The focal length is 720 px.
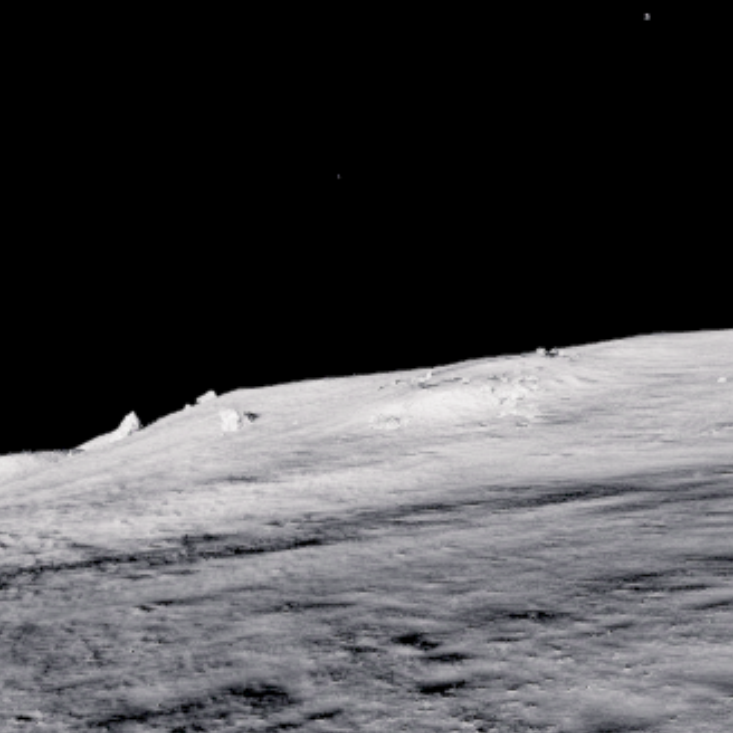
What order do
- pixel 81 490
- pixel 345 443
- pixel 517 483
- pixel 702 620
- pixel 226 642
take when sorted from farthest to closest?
pixel 81 490 > pixel 345 443 > pixel 517 483 > pixel 226 642 > pixel 702 620

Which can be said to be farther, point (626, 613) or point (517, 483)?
point (517, 483)

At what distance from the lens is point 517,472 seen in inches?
1261

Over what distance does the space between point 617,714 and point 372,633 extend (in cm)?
473

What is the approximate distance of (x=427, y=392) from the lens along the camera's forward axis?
55.6 meters

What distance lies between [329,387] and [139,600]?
198 ft

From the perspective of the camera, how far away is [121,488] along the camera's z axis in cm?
4982

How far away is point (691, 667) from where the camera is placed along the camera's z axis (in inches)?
324

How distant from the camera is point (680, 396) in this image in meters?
46.4

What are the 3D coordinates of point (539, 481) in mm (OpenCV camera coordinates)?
(6741, 4391, 28619)

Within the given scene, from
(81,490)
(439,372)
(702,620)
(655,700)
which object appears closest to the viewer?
(655,700)

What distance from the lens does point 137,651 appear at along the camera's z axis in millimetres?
12461

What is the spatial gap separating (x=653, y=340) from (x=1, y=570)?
60533 mm

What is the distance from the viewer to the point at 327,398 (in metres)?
71.9

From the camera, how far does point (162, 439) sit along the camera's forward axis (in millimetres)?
75036

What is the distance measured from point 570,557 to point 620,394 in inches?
1455

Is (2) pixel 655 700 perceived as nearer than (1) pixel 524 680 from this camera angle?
Yes

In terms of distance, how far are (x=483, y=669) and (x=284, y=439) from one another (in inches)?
1914

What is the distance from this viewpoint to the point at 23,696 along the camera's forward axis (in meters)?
10.9

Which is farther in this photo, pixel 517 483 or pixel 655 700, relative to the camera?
pixel 517 483

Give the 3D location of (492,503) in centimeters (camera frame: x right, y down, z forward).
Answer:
(420, 449, 2455)

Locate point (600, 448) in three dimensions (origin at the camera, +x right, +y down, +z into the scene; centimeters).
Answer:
(1122, 382, 3516)

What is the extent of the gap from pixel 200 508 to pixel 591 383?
1226 inches
